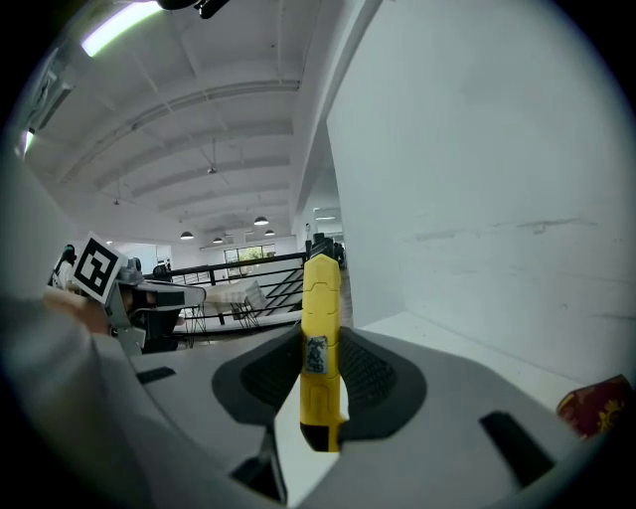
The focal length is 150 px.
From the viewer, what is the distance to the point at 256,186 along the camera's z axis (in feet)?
16.186

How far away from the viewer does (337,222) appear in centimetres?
543.2

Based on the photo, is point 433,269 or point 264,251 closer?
point 433,269

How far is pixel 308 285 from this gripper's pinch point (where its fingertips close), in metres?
0.029

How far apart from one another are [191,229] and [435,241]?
7321 mm

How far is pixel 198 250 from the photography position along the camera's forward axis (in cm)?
522.7

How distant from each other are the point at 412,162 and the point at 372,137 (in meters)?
0.290

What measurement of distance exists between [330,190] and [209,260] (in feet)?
18.250

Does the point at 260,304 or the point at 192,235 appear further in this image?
the point at 192,235

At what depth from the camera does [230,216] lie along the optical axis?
517.0cm

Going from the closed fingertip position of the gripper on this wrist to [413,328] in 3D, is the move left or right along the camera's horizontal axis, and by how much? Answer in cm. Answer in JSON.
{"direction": "right", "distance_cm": 31.2}

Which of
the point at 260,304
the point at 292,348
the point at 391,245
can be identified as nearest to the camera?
the point at 292,348

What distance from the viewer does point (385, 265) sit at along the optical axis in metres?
0.659

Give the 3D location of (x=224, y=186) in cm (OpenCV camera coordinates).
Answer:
(-338.0, -234.4, 448.4)

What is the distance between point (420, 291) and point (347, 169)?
0.804m

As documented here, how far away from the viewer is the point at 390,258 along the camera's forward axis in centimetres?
61.7

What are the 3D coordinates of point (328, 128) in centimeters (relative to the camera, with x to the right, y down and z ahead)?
(6.6, -103.5, 103.7)

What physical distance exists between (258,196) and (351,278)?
5.360 m

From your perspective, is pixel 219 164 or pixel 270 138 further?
pixel 219 164

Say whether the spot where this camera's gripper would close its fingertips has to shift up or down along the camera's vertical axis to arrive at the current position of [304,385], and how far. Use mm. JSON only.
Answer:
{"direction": "down", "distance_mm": 48}

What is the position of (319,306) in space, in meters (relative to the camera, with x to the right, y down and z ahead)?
(-0.001, 0.040, 0.108)

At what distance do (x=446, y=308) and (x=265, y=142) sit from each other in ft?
14.206

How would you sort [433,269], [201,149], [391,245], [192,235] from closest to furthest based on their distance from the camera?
[433,269] < [391,245] < [201,149] < [192,235]

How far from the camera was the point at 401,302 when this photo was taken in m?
0.565

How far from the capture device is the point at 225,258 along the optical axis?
5.366 m

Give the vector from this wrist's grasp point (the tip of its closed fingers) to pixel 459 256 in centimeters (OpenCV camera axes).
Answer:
(38.0, -4.3, 21.1)

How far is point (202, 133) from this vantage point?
2.128m
